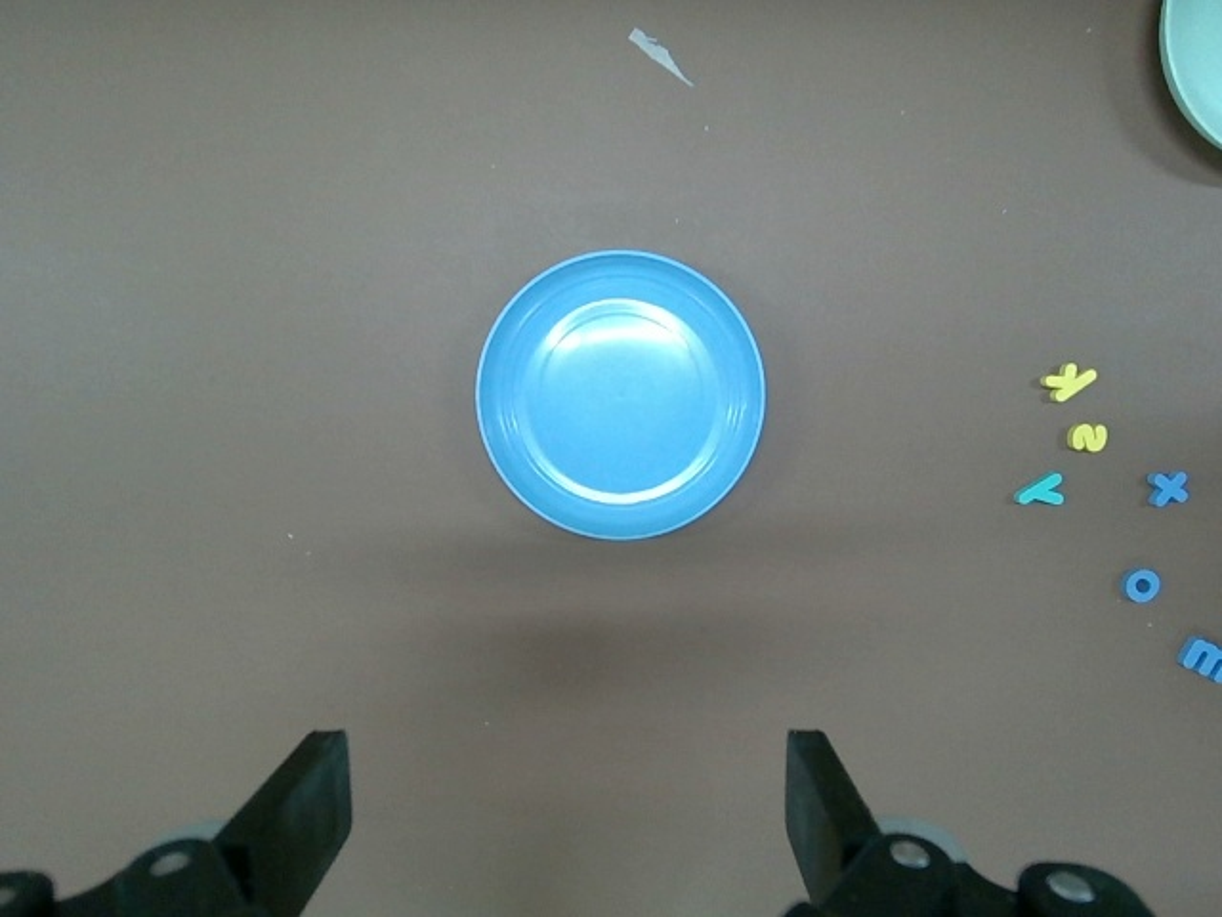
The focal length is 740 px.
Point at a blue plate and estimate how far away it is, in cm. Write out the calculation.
Location: (621, 371)
Edge pixels: (518, 292), (721, 495)
Size in the image = sqrt((721 - 518)^2 + (495 - 292)^2) = 287 px
Actual size: about 19.7 cm
Depth = focal length * actual size / size in the image = 740 * 19.7 / 287 = 50.8 cm
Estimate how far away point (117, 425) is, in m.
0.530
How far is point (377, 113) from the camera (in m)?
0.505
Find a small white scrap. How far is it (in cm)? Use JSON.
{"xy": [659, 56], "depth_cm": 50.2}
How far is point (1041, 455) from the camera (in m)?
0.538
